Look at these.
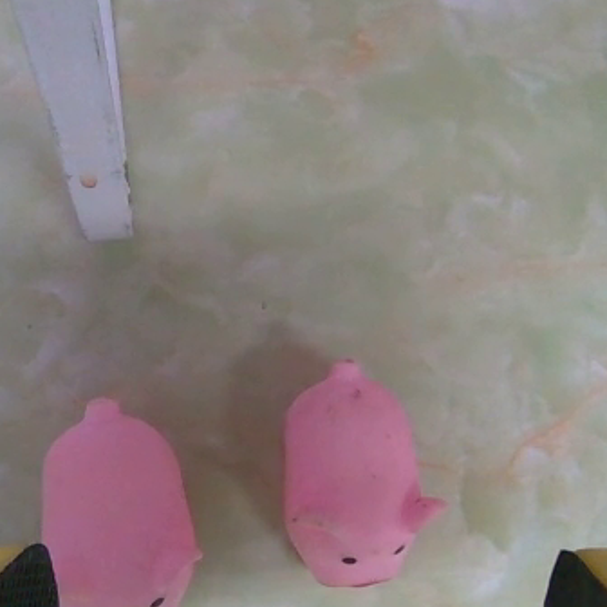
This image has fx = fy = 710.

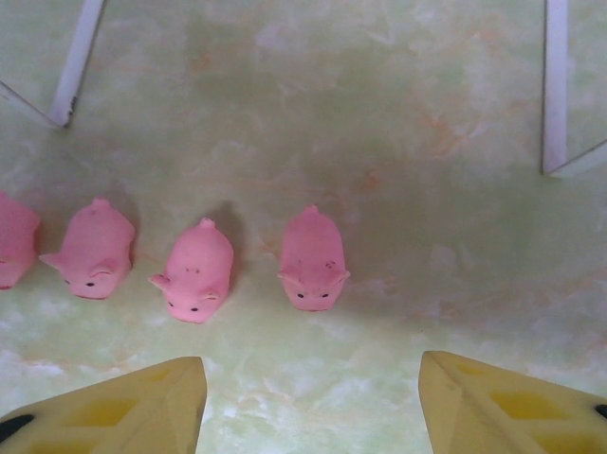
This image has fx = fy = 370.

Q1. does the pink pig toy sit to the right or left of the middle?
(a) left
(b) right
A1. a

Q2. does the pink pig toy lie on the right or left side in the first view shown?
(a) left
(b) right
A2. a

